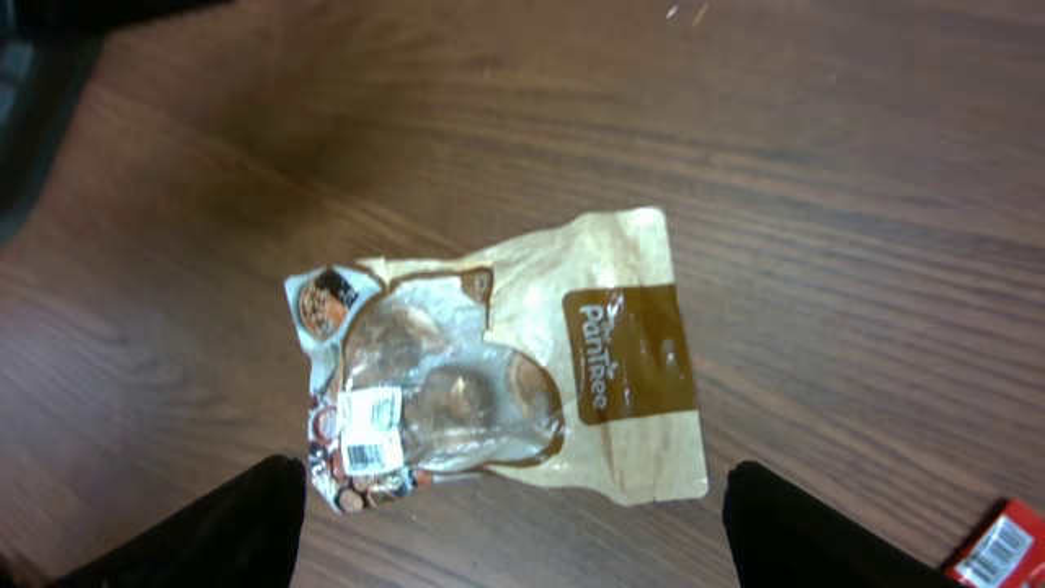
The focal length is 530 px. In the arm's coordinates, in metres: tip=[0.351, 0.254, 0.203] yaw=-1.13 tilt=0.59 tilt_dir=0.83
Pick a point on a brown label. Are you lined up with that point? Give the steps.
Brown label: at (632, 369)
Spot straight below the gripper: (608, 397)
Offset right in the picture ~ 0.013 m
Offset up in the picture ~ 0.015 m
Picture right, in the arm's axes = (cos(yaw), sin(yaw)) = (cos(-1.13), sin(-1.13)) = (0.427, -0.904)
Picture up, in the arm's axes = (-sin(yaw), cos(yaw)) = (0.904, 0.427)
Move = offset right * picture right + offset up * picture up = 0.013 * (0.427, -0.904) + 0.015 * (0.904, 0.427) = (0.019, -0.005) m
Goal = tip + move = (0.351, 0.254) + (0.019, -0.005) = (0.370, 0.249) m
Distance to move = sqrt(0.019**2 + (-0.005)**2) = 0.01965 m
Lined up (within 0.02 m)? 0.01965 < 0.02, so yes
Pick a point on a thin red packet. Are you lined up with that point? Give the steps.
Thin red packet: at (1000, 561)
Spot straight below the gripper: (608, 397)
Offset right in the picture ~ 0.175 m
Offset up in the picture ~ -0.068 m
Picture right, in the arm's axes = (cos(yaw), sin(yaw)) = (cos(-1.13), sin(-1.13)) = (0.427, -0.904)
Picture up, in the arm's axes = (-sin(yaw), cos(yaw)) = (0.904, 0.427)
Move = offset right * picture right + offset up * picture up = 0.175 * (0.427, -0.904) + (-0.068) * (0.904, 0.427) = (0.013, -0.187) m
Goal = tip + move = (0.351, 0.254) + (0.013, -0.187) = (0.364, 0.067) m
Distance to move = sqrt(0.013**2 + (-0.187)**2) = 0.187 m
Lined up (within 0.02 m)? 0.187 >= 0.02, so no
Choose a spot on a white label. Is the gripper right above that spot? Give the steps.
White label: at (371, 405)
Spot straight below the gripper: (608, 397)
Offset right in the picture ~ -0.133 m
Offset up in the picture ~ -0.007 m
Picture right, in the arm's axes = (cos(yaw), sin(yaw)) = (cos(-1.13), sin(-1.13)) = (0.427, -0.904)
Picture up, in the arm's axes = (-sin(yaw), cos(yaw)) = (0.904, 0.427)
Move = offset right * picture right + offset up * picture up = -0.133 * (0.427, -0.904) + (-0.007) * (0.904, 0.427) = (-0.063, 0.117) m
Goal = tip + move = (0.351, 0.254) + (-0.063, 0.117) = (0.288, 0.371) m
Distance to move = sqrt((-0.063)**2 + 0.117**2) = 0.133 m
Lined up (within 0.02 m)? 0.133 >= 0.02, so no
